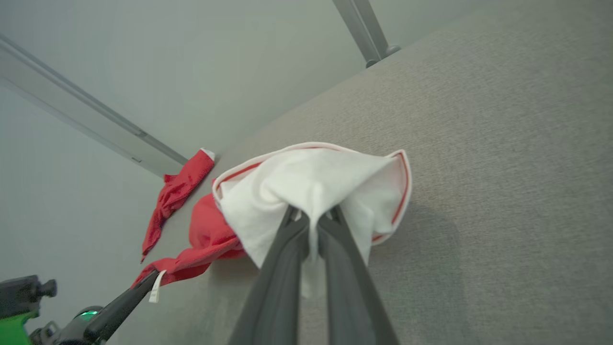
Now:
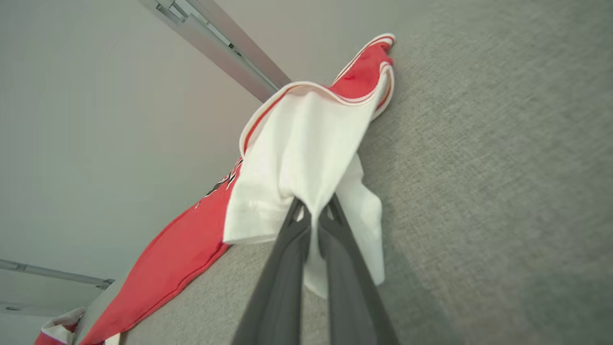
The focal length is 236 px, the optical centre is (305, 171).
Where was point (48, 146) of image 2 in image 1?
[208, 45]
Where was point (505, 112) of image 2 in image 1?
[497, 37]
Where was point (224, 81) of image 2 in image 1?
[340, 23]
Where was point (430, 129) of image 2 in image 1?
[468, 43]
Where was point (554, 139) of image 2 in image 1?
[507, 44]
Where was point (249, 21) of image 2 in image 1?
out of view
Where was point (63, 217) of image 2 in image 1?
[191, 102]
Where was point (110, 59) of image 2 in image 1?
out of view
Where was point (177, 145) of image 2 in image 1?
[290, 66]
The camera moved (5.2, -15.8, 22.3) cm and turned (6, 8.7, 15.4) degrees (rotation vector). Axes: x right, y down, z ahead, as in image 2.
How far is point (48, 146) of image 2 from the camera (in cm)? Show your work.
Same point in image 1: (208, 45)
Lens distortion: too large to triangulate
Estimated depth ≈ 47.3 cm
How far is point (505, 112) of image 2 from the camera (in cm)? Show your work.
Same point in image 1: (497, 37)
Lens distortion: too large to triangulate
Estimated depth ≈ 10.5 cm
